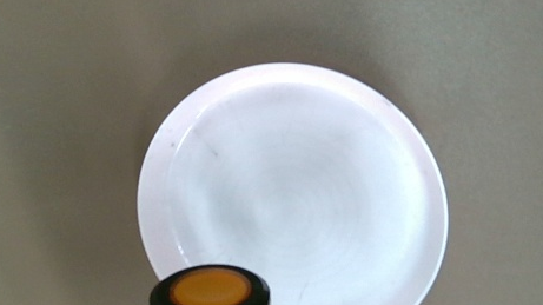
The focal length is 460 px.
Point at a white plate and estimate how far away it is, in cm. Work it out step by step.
Pixel: (286, 173)
Endpoints: (163, 122), (431, 282)
Size in pixels = √((431 − 163)² + (282 − 122)²) = 312 px
Real size ≈ 18.4 cm
Distance = focal length × real size ÷ size in pixels = 460 × 18.4 ÷ 312 = 27.1 cm
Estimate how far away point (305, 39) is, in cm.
26.0
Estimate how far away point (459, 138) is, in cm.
25.5
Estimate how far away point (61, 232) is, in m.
0.334
